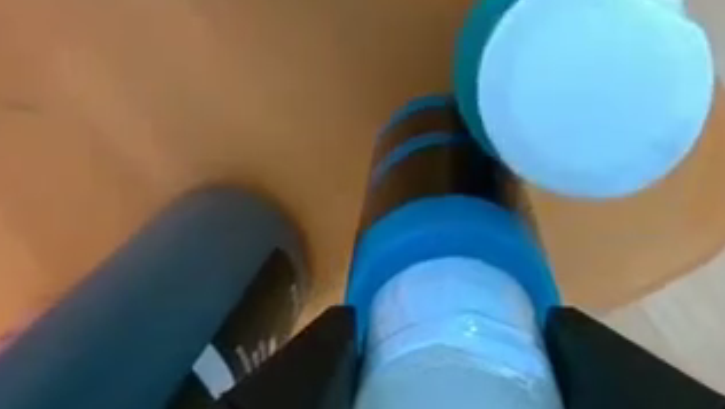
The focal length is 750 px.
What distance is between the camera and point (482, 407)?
87 mm

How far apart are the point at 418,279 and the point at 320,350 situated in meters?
0.02

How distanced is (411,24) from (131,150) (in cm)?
8.7

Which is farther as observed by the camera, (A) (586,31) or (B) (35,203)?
(B) (35,203)

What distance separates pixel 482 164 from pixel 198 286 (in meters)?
0.07

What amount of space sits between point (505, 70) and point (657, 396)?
1.58 inches

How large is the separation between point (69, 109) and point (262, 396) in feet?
0.52

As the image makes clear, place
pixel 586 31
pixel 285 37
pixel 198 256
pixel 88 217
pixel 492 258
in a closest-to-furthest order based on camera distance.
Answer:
pixel 586 31 < pixel 492 258 < pixel 198 256 < pixel 285 37 < pixel 88 217

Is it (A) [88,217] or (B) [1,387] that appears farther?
(A) [88,217]

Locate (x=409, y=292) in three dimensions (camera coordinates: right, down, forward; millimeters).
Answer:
(6, 12, 98)

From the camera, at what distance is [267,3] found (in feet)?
0.62

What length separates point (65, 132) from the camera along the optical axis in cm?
21.2

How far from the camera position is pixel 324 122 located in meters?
0.20

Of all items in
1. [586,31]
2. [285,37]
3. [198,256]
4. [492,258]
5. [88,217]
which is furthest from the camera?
[88,217]

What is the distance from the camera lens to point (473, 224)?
4.28 inches

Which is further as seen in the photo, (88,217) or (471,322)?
(88,217)

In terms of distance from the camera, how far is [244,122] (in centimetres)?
20.3

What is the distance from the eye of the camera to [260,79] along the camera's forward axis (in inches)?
7.79

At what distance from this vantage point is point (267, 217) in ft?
0.67

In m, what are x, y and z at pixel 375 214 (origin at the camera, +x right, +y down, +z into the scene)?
(0.002, 0.002, 0.125)

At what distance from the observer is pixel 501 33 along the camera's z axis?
0.285 feet

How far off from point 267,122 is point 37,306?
100mm

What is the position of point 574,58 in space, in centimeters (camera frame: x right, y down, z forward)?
(2.5, -1.7, 8.6)
